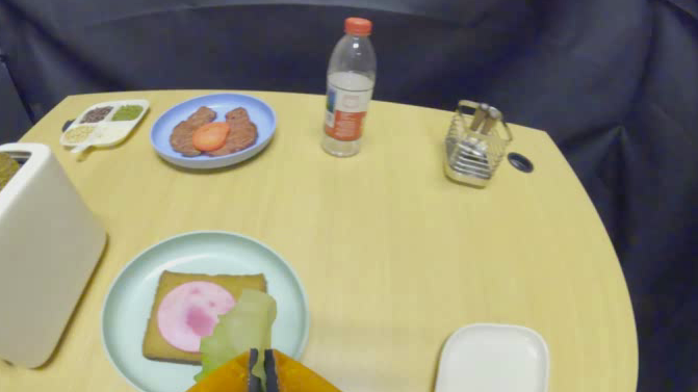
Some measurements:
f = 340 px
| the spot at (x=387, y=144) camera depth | 22.1 inches |
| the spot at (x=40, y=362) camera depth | 7.1 inches |
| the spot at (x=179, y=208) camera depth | 15.2 inches |
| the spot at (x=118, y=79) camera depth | 26.0 inches |
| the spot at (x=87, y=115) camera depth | 19.6 inches |
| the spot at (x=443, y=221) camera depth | 17.2 inches |
